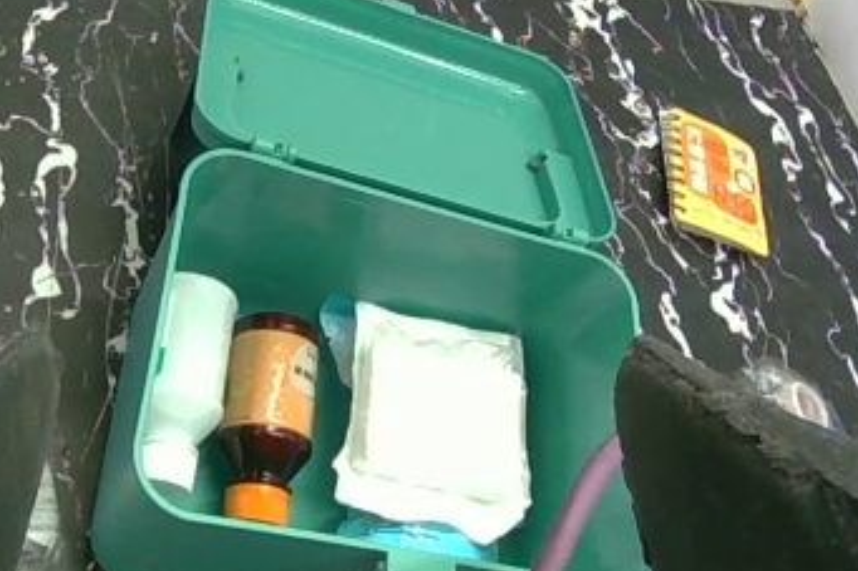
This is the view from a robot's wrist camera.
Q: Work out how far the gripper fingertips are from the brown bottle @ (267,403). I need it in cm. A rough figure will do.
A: 30 centimetres
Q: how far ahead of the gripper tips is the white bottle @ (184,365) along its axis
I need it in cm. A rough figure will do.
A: 16 centimetres
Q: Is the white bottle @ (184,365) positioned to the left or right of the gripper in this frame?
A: left
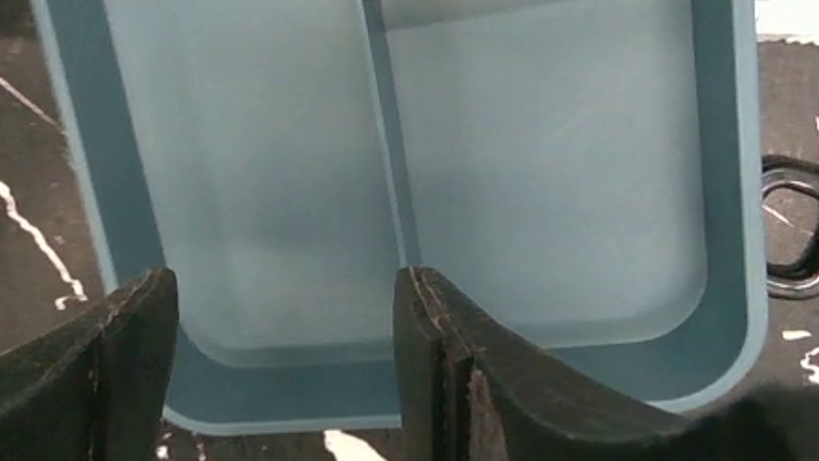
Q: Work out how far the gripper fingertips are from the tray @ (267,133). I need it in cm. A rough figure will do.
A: 6 centimetres
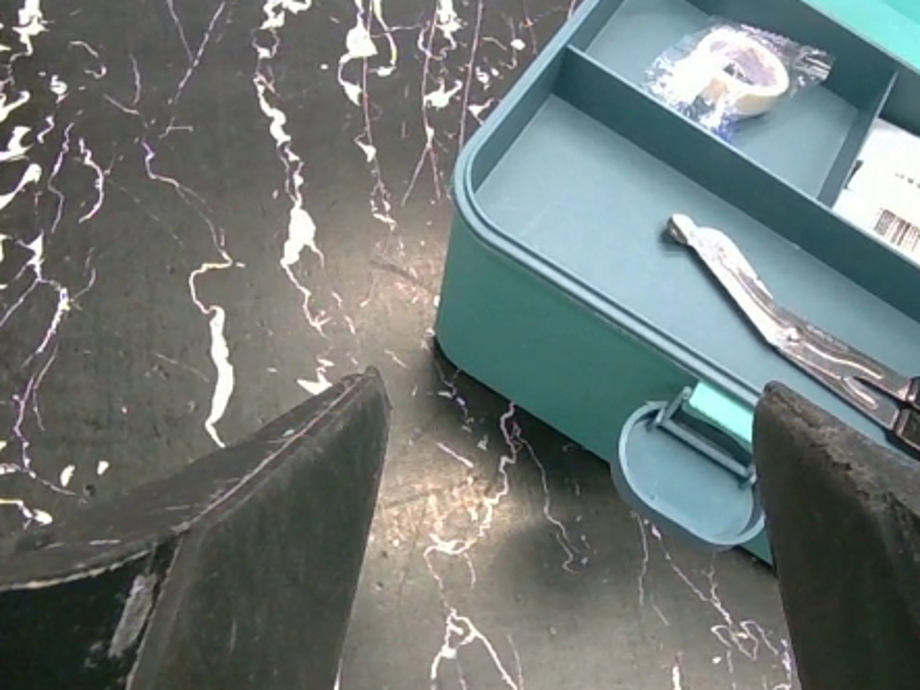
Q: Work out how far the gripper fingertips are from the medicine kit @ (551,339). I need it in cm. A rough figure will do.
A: 11 centimetres
